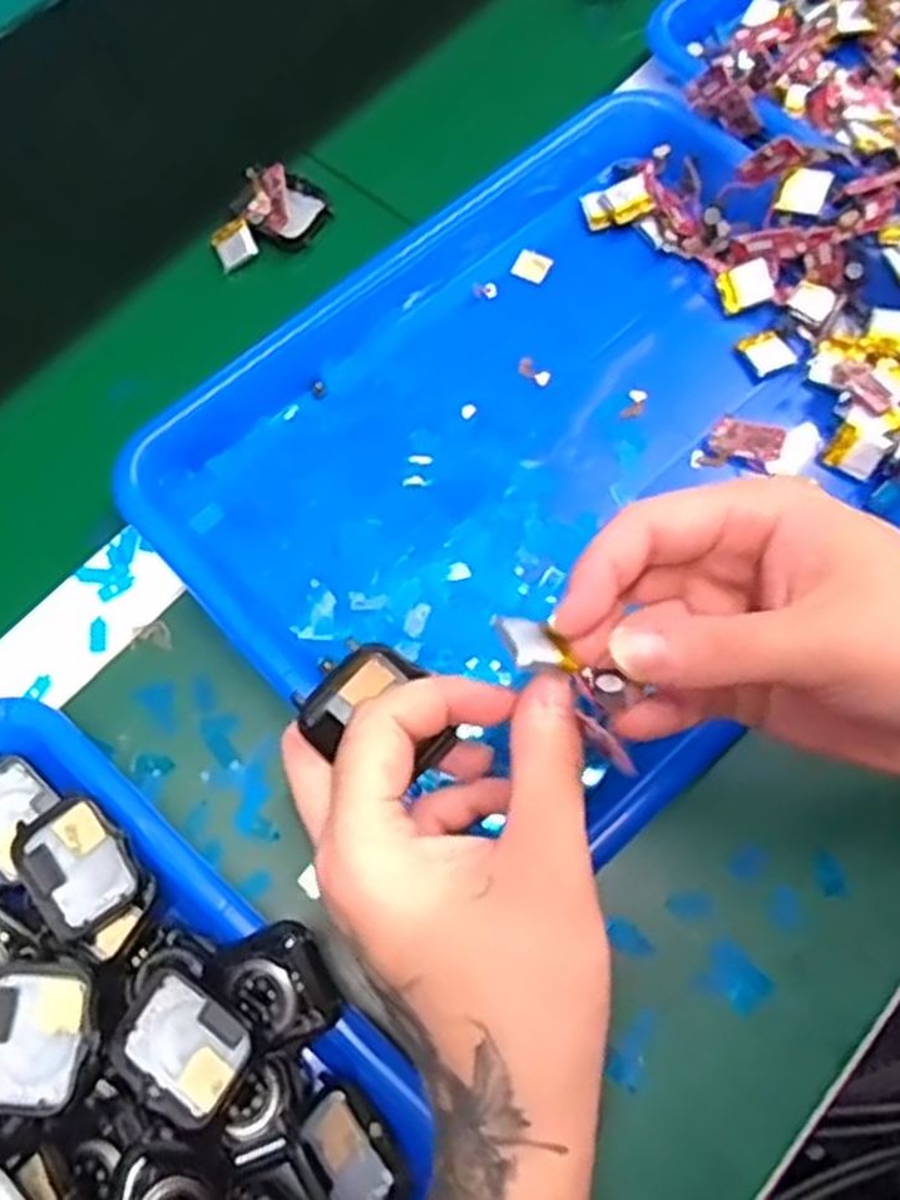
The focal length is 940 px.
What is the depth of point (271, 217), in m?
0.46
